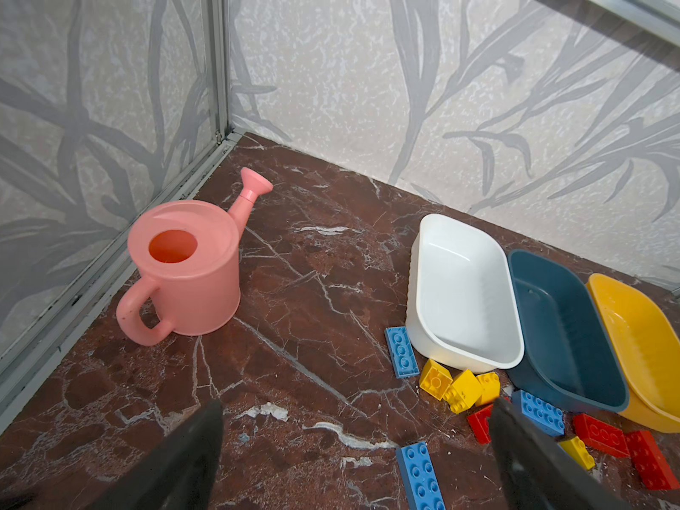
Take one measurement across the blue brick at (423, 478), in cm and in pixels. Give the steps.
Actual size ≈ 3.5 cm
Opposite edges: (404, 484), (435, 475)
Size in the image = √((435 − 404)² + (484 − 475)²) = 32 px
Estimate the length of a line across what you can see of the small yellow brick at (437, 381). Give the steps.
Actual size ≈ 4.1 cm
Opposite edges: (421, 371), (447, 388)
Size in the image = √((447 − 421)² + (388 − 371)²) = 31 px
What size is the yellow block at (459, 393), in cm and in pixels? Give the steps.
Actual size ≈ 4.8 cm
Opposite edges: (448, 403), (477, 380)
Size in the image = √((477 − 448)² + (403 − 380)²) = 37 px
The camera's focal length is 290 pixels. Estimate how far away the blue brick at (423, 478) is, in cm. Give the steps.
Distance = focal length × actual size ÷ size in the image = 290 × 3.5 ÷ 32 = 31.7 cm
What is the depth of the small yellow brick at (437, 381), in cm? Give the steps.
Distance = focal length × actual size ÷ size in the image = 290 × 4.1 ÷ 31 = 38.4 cm
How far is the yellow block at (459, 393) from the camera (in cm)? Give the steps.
Distance = focal length × actual size ÷ size in the image = 290 × 4.8 ÷ 37 = 37.6 cm
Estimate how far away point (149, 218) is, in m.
0.278
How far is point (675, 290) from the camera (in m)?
0.746
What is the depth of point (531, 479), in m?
0.073
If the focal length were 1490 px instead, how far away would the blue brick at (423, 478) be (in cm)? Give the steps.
Distance = focal length × actual size ÷ size in the image = 1490 × 3.5 ÷ 32 = 163.0 cm
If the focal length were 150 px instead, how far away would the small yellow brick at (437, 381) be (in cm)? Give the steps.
Distance = focal length × actual size ÷ size in the image = 150 × 4.1 ÷ 31 = 19.8 cm
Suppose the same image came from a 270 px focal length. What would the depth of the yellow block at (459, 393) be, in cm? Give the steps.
Distance = focal length × actual size ÷ size in the image = 270 × 4.8 ÷ 37 = 35.0 cm
